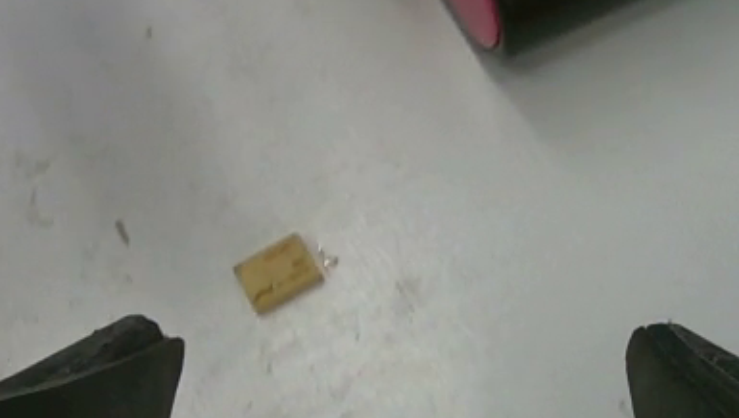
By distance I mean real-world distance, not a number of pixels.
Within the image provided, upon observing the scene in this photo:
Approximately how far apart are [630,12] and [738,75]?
0.06 meters

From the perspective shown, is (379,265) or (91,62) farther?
(91,62)

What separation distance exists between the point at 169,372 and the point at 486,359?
22.1 centimetres

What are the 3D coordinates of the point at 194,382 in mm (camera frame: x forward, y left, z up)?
(355, 73, -74)

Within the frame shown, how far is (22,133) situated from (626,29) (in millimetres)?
287

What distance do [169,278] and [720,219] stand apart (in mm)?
245

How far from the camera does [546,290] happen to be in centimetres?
35.8

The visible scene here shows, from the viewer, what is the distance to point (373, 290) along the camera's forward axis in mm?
363

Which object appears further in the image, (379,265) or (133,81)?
(133,81)

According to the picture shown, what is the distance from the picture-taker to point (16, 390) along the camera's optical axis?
0.11m

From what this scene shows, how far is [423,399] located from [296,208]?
10.1 centimetres

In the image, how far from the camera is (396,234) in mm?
369

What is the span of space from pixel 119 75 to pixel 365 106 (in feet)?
0.38

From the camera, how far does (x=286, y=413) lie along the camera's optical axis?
1.145ft

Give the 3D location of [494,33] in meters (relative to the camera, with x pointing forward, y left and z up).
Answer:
(0.352, -0.053, 0.074)

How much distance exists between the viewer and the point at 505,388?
347 millimetres

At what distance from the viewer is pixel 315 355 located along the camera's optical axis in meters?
0.36

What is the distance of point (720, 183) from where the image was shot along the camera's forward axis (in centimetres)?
36.8

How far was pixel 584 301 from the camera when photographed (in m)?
0.36

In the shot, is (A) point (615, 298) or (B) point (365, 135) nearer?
(A) point (615, 298)

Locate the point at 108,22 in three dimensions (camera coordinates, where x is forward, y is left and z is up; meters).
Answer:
(0.408, 0.124, 0.089)
